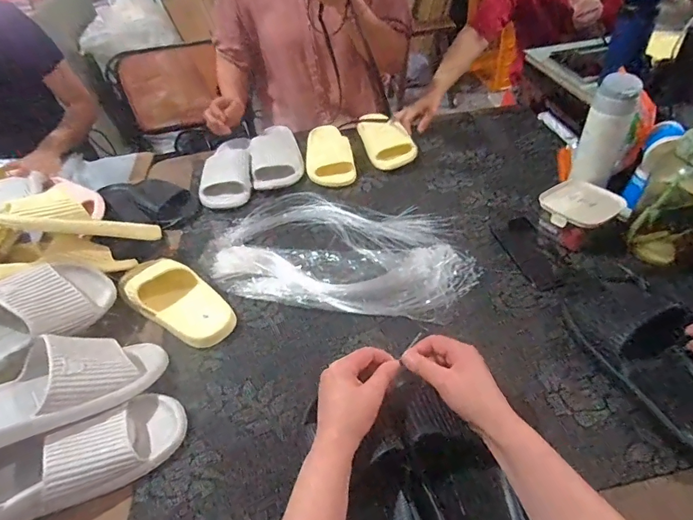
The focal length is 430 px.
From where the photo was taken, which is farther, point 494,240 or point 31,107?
point 31,107

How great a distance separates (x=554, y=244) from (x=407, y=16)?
69.0cm

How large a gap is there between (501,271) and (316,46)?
0.691 m

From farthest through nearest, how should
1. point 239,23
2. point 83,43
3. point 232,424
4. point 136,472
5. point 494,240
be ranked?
point 83,43 → point 239,23 → point 494,240 → point 232,424 → point 136,472

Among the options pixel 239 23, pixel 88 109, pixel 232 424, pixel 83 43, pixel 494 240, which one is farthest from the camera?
pixel 83 43

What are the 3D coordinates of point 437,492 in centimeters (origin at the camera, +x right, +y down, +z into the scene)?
(9.3, 23.8, 43.7)

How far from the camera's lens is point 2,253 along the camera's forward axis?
0.690 metres

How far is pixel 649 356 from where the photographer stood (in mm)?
524

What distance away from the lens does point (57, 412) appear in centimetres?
48.9

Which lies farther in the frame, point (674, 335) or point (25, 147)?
point (25, 147)

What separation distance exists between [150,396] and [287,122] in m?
0.865

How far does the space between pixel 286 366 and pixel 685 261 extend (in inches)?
25.18

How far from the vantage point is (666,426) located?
476mm

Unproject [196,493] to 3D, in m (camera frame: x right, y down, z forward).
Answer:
(-0.171, 0.266, 0.485)

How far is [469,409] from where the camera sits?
0.436 metres

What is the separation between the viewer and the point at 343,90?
3.462ft

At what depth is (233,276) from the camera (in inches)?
29.02

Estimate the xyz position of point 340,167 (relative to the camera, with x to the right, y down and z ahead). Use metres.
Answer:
(-0.014, -0.204, 0.936)

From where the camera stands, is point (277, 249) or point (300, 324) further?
point (277, 249)

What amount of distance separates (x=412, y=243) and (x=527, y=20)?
0.884m

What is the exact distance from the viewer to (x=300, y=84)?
3.587 ft

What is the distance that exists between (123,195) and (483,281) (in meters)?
0.730

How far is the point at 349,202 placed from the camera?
87.1 cm
